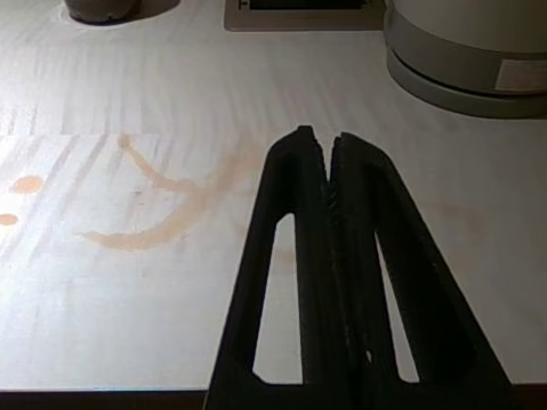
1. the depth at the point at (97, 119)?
0.495 m
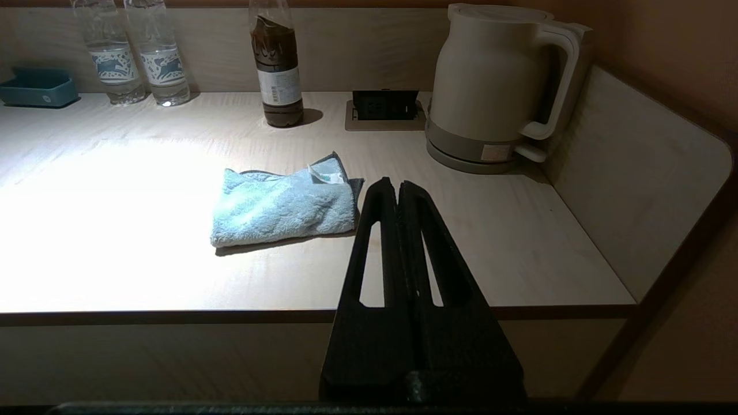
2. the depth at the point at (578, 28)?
0.375 m
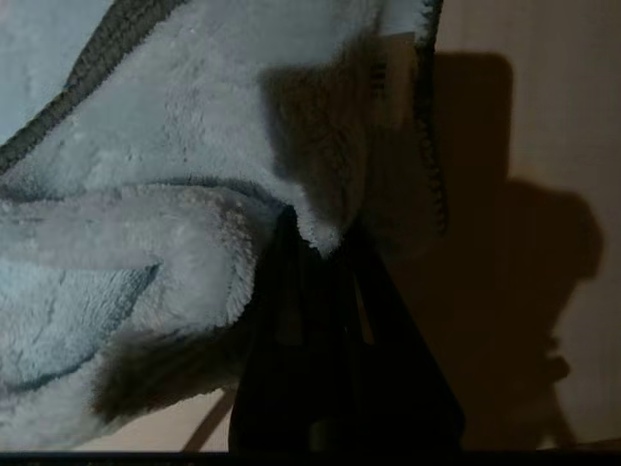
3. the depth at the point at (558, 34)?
0.148 m
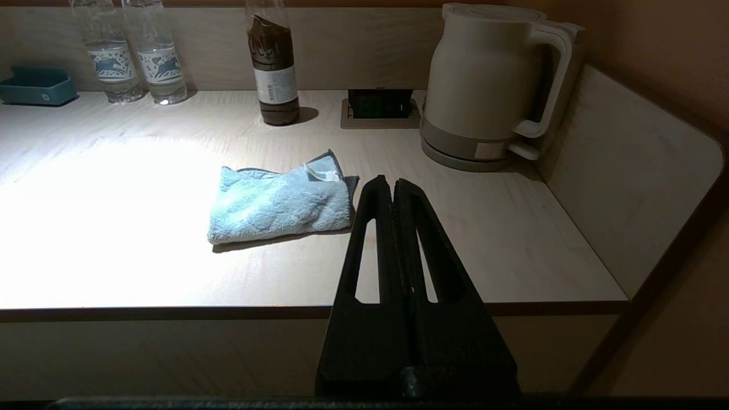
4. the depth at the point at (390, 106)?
0.638 m
